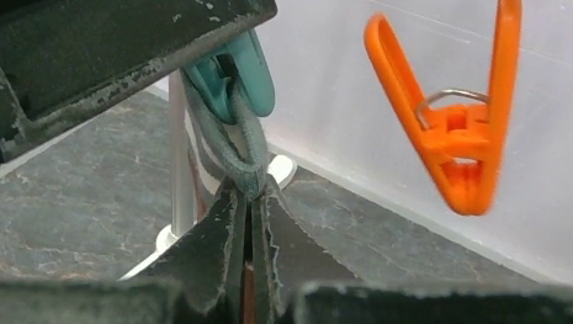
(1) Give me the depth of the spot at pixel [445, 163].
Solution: About 13cm
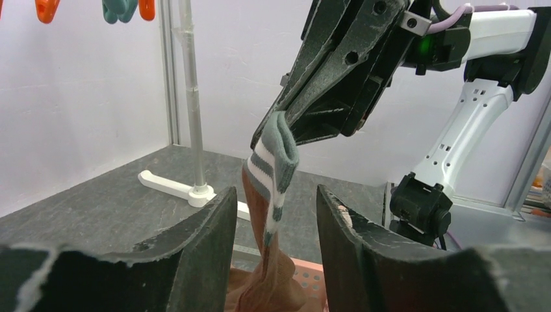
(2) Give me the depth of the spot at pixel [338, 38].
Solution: About 18cm
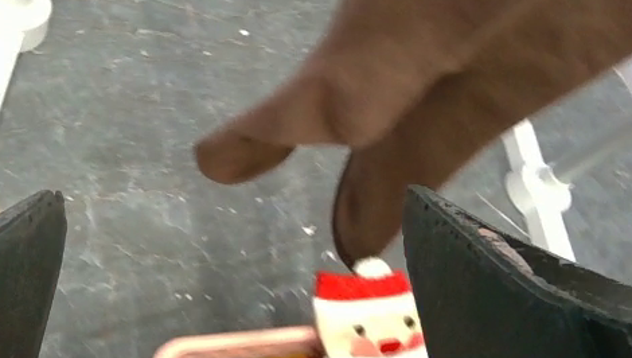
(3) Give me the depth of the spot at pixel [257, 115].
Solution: About 30cm
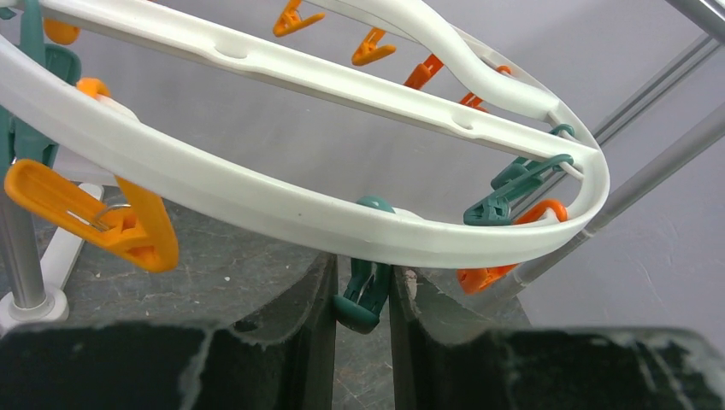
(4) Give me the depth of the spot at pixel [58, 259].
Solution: About 44cm
